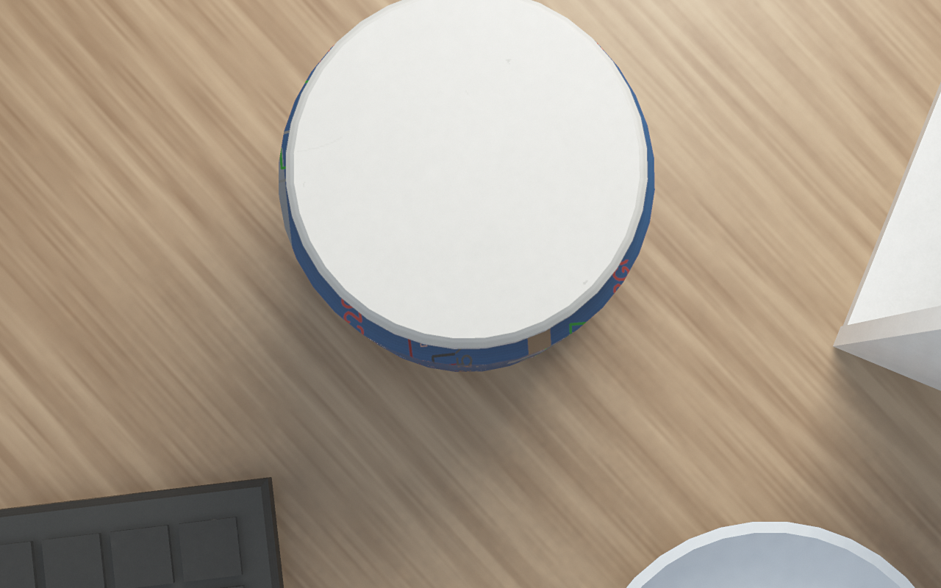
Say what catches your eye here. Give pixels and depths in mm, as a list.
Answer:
- jar (466, 180): 402 mm

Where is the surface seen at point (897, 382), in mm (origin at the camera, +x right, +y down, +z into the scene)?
(123, 26, 514)

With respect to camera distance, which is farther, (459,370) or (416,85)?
(459,370)

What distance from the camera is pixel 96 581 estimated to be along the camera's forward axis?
1.618 ft

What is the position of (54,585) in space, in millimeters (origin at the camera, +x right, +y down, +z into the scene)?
(-115, 80, 493)

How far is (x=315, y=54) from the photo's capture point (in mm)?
520

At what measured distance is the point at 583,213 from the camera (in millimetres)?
402

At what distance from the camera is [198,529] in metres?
0.494

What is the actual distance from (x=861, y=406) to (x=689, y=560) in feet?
0.231

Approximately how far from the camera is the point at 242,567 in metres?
0.496

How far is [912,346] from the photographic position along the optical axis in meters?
0.445

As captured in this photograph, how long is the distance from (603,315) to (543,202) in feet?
0.388

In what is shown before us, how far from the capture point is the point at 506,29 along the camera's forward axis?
0.404 m

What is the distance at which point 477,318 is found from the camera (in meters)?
0.400

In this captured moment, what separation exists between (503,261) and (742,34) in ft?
0.508

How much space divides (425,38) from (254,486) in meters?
0.154

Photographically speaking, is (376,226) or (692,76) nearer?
(376,226)

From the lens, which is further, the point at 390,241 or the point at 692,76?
the point at 692,76
